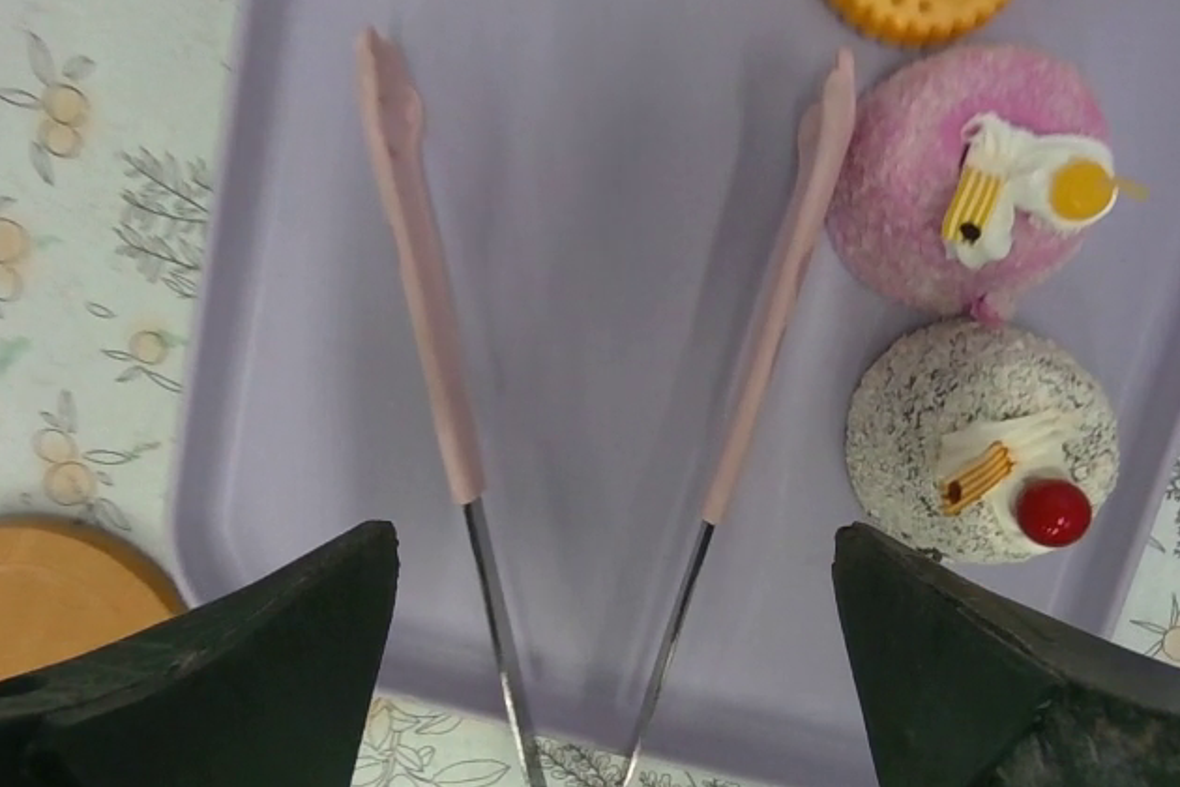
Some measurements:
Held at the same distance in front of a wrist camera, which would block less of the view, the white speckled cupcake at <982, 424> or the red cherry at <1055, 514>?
the red cherry
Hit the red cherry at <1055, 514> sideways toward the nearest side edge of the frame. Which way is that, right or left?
right
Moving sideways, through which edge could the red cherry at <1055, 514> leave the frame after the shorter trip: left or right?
right
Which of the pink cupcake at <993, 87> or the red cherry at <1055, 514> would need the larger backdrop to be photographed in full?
the pink cupcake
